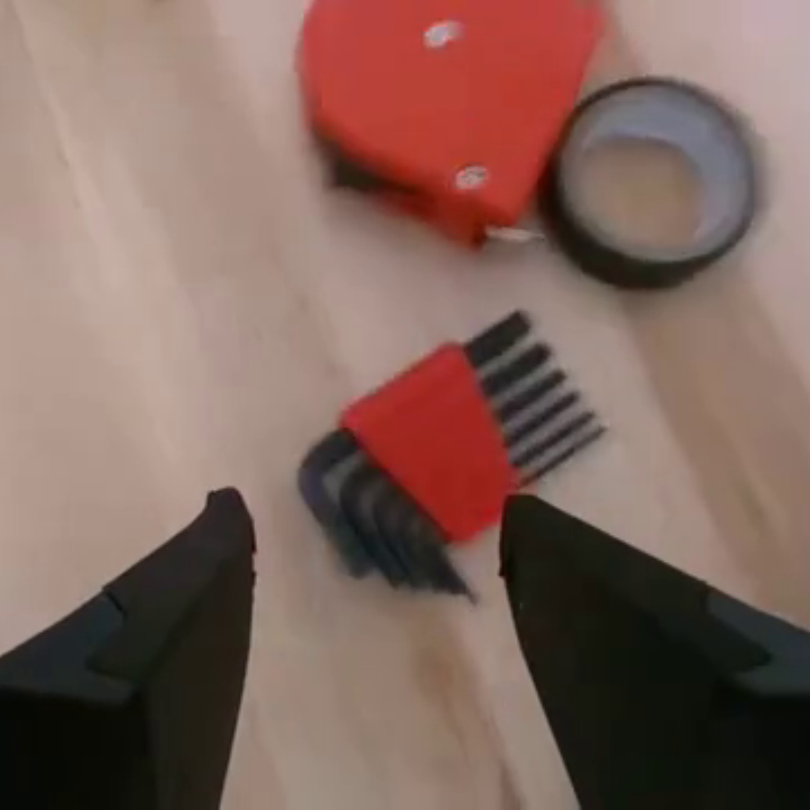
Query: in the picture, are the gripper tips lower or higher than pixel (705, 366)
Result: In the picture, the gripper tips appear lower than pixel (705, 366).
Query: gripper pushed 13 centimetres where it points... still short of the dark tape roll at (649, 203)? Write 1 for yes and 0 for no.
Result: 0
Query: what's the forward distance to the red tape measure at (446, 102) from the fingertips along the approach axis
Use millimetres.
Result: The forward distance from the fingertips along the gripper's pointing direction to the red tape measure at (446, 102) is 62 millimetres.
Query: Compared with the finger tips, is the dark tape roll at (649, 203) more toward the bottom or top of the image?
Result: The dark tape roll at (649, 203) is nearer the top of the image than the finger tips.
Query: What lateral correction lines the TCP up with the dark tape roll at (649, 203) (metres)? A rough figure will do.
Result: I need to move sideways to line up with the dark tape roll at (649, 203), and the move is 0.06 metres to the right.
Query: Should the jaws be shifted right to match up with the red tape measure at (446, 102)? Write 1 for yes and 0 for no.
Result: 1
